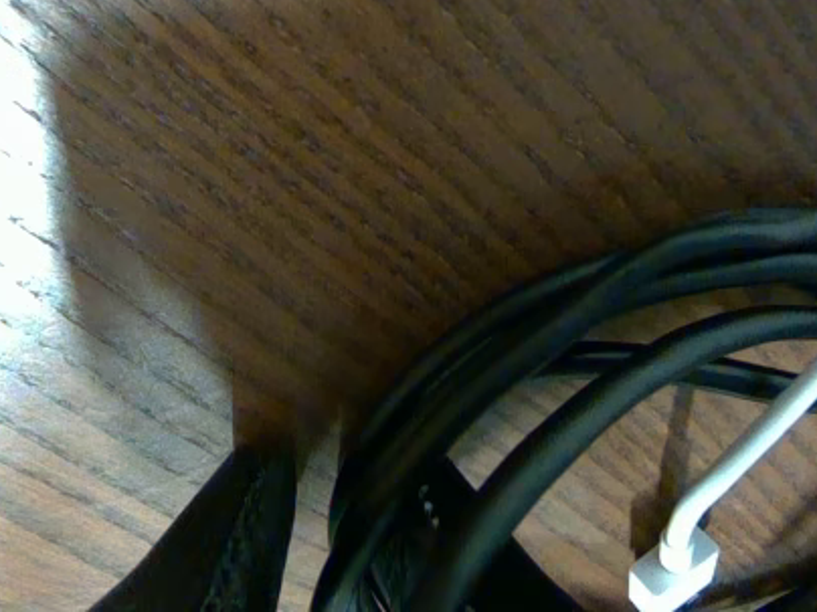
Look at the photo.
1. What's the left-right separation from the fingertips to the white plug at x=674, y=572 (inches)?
From here, 2.1in right.
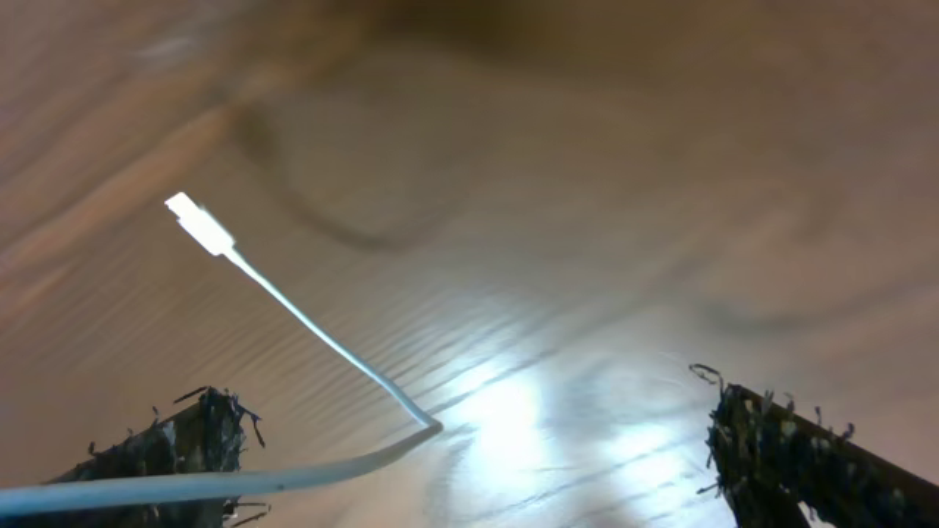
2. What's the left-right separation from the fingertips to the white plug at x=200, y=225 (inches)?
From here, 4.9in left.
